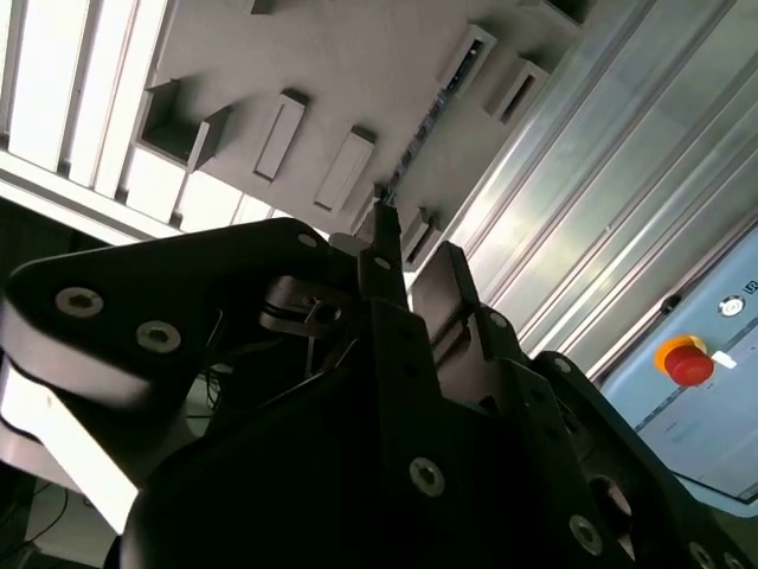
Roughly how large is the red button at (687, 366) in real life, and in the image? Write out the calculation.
True span ≈ 2.8 cm
Endpoints: (674, 380), (702, 352)
Span in pixels = √((702 − 674)² + (380 − 352)²) = 40 px
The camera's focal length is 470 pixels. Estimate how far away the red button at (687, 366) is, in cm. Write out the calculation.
Depth = focal length × true span / span in pixels = 470 × 2.8 / 40 = 32.9 cm
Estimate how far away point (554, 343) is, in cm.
38.7
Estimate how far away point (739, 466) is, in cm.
41.0
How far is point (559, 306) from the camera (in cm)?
36.9
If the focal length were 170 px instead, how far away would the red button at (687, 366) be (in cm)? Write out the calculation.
Depth = focal length × true span / span in pixels = 170 × 2.8 / 40 = 11.9 cm
